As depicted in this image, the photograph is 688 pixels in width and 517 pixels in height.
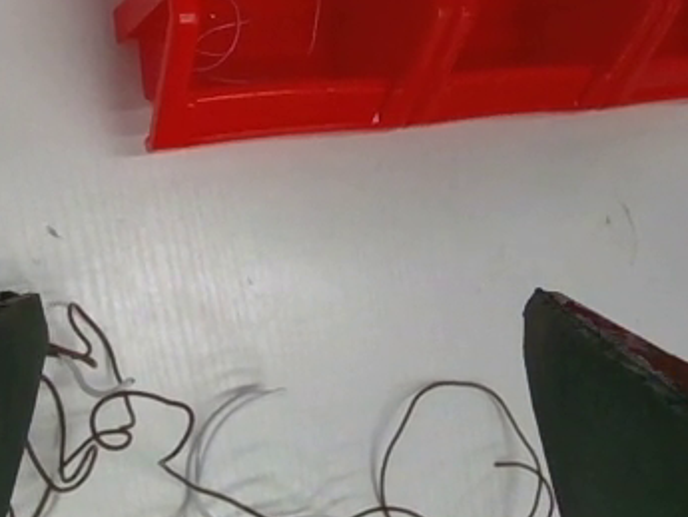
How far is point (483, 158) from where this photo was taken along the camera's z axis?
0.454 meters

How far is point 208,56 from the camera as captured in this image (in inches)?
14.84

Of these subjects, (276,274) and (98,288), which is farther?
(276,274)

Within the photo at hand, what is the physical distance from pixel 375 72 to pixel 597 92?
12.5 cm

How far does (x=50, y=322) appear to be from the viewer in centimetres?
34.5

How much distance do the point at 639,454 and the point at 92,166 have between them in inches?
11.54

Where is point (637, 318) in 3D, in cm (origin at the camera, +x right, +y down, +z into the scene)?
(16.4, 3.3, 50.2)

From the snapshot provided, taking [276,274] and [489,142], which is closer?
[276,274]

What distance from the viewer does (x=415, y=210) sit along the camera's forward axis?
432 mm

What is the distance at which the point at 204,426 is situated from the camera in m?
0.376

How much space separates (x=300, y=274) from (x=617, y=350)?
0.959ft

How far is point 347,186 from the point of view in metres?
0.414

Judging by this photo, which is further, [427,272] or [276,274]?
[427,272]

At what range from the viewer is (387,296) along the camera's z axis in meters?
0.423

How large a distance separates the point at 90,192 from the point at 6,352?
0.774ft

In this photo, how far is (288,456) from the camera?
39.5cm

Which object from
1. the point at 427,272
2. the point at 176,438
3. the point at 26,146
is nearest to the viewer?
the point at 26,146

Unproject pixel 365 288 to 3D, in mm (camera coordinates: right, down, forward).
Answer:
(10, 14, 417)

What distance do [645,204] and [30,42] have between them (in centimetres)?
34.9

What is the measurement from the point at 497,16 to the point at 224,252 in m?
0.199

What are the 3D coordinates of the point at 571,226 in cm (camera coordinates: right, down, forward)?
(12.3, -1.8, 48.1)

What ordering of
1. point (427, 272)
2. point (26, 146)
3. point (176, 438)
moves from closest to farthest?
point (26, 146) < point (176, 438) < point (427, 272)

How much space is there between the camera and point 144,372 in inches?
14.32
